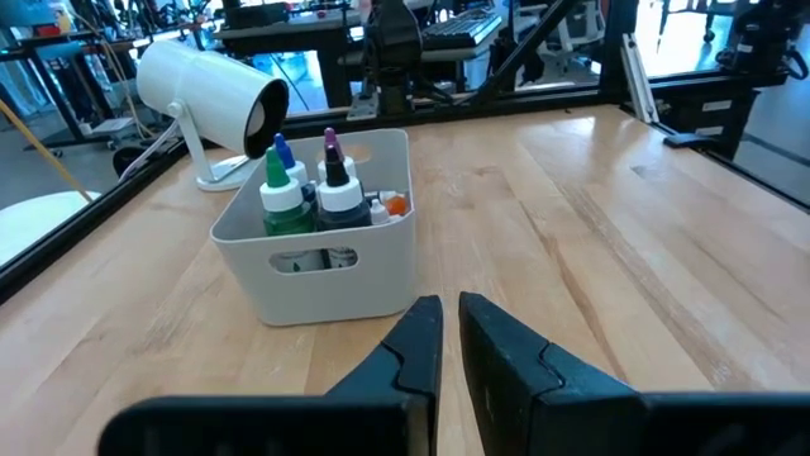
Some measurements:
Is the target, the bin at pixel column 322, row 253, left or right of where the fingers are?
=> Left, judging by the image.
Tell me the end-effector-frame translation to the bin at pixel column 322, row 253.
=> You'd move 7.0 cm left, 5.5 cm down and 16.5 cm forward.
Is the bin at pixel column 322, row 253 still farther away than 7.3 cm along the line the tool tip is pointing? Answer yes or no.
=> yes
